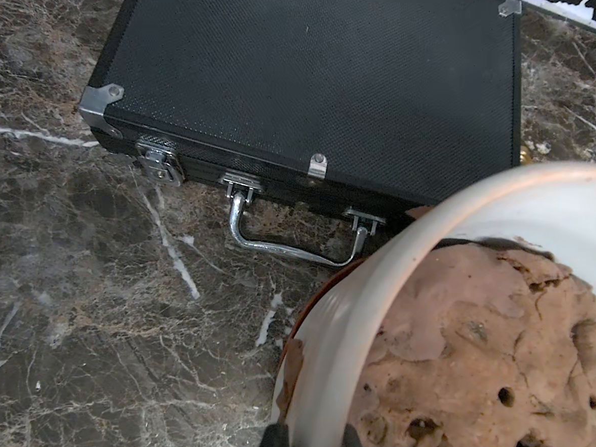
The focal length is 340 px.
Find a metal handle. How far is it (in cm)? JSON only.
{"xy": [277, 249], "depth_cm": 25.4}
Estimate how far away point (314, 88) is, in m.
0.233
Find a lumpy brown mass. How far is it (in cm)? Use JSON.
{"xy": [516, 419], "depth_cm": 11.9}
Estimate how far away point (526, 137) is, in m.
0.337
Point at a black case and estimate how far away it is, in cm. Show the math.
Position in the image: (267, 60)
Opposite edges: (98, 62), (519, 99)
Apparent span = √((519 - 98)² + (99 - 62)²) = 423 px
True span ≈ 29.8 cm
Distance from the camera = focal length · true span / apparent span = 340 · 29.8 / 423 = 24.0 cm
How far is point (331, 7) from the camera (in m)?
0.251
